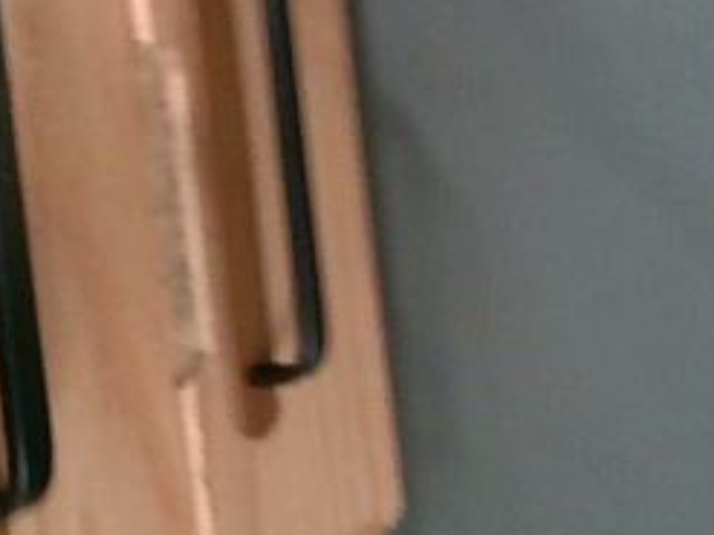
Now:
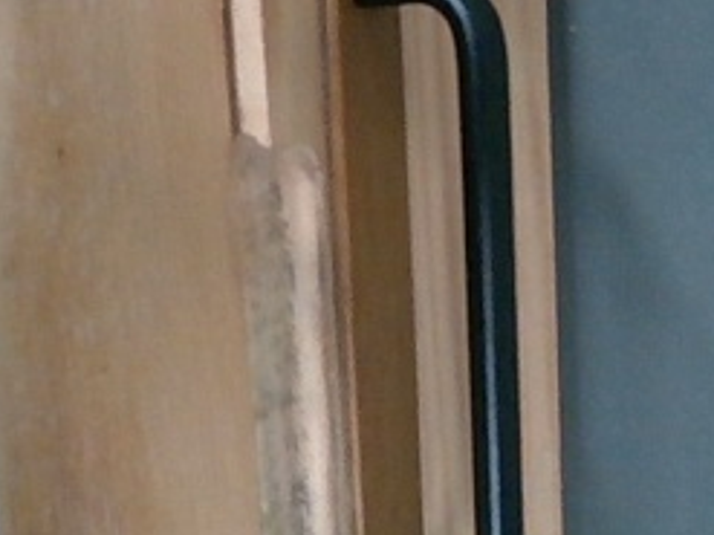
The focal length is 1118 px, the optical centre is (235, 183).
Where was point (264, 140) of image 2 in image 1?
[150, 46]
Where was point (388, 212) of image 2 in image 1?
[231, 100]
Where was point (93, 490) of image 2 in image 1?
[59, 219]
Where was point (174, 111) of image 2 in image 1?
[96, 20]
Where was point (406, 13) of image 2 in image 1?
out of view
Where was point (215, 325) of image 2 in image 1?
[125, 147]
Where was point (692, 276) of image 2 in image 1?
[455, 169]
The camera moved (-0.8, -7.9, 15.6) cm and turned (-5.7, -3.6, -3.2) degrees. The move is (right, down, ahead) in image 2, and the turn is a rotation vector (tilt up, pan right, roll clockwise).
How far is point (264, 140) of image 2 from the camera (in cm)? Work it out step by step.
Match in image 1: (150, 46)
Lens distortion: small
With the camera's turn undone = (150, 46) rotated by (5.7, 3.6, 3.2) degrees = (231, -71)
Disparity in y = -71 - 140 = -211 px
Pixels from centre = -71 - 183 = -254 px
Depth = (focal length * move down - pixels from centre * move ahead) / disparity = (1118 * (-7.9) - (-254) * 15.6) / (-211) = (-8832.2 - (-3962.4)) / (-211) = -4869.8 / (-211) = 23.1 cm
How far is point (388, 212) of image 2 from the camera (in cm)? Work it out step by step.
Match in image 1: (231, 100)
Lens distortion: small
With the camera's turn undone = (231, 100) rotated by (5.7, 3.6, 3.2) degrees = (310, -11)
Disparity in y = -11 - 212 = -223 px
Pixels from centre = -11 - 183 = -194 px
Depth = (focal length * move down - pixels from centre * move ahead) / disparity = (1118 * (-7.9) - (-194) * 15.6) / (-223) = (-8832.2 - (-3026.4)) / (-223) = -5805.8 / (-223) = 26.0 cm
